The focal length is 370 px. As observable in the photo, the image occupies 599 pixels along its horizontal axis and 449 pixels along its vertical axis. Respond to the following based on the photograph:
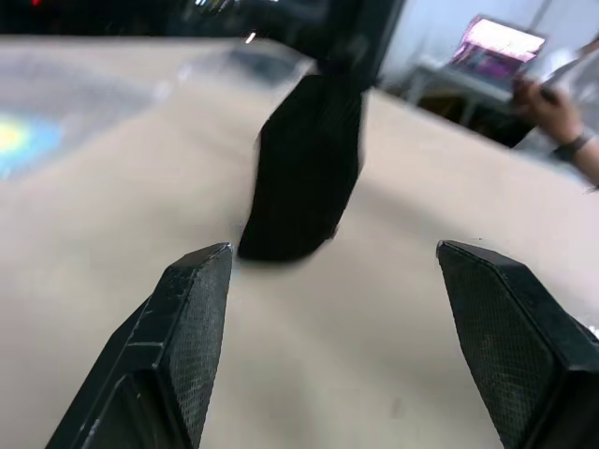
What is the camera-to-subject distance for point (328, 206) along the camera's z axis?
229 mm

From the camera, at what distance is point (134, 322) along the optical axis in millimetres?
64

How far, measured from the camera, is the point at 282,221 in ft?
0.75

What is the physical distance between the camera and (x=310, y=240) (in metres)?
0.24

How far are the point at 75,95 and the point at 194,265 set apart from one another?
14.49 inches

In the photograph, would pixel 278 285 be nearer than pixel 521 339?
No

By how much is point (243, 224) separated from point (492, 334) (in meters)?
0.22

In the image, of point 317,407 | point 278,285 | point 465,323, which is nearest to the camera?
point 465,323

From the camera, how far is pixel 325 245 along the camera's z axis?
0.28 meters

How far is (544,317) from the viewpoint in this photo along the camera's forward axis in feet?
0.20

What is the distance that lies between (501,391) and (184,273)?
0.214 feet

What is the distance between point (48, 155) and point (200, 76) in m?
0.27

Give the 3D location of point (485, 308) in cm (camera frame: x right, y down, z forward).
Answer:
(3.8, 1.7, 7.6)

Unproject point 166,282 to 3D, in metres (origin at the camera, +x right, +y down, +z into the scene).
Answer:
(-0.026, 0.011, 0.072)

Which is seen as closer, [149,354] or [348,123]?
[149,354]

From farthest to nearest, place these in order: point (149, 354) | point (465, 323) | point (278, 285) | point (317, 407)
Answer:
point (278, 285), point (317, 407), point (465, 323), point (149, 354)

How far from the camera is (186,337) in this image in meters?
0.07

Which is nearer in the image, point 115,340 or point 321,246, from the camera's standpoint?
point 115,340

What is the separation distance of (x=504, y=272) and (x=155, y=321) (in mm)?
67

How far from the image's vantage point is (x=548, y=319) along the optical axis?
0.06m

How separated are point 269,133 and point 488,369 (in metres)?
0.17

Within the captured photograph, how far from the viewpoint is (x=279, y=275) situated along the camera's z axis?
0.24 meters

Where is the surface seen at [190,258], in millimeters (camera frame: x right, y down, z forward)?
(-24, 7, 82)
